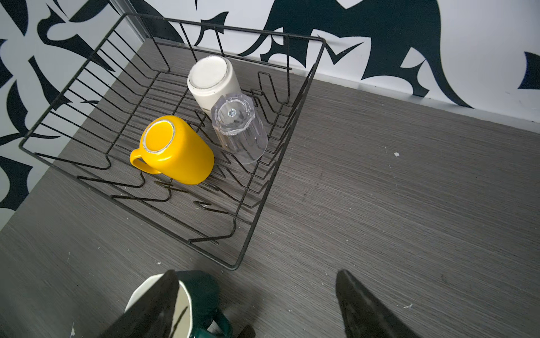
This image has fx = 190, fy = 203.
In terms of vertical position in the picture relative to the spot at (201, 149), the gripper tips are further down.
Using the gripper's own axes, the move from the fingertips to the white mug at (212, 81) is 3.1 in to the left, 2.8 in up and 10.4 in forward.
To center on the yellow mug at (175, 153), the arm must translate left.
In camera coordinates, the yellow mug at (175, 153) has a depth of 10.2 in.
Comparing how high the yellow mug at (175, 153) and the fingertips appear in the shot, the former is higher.
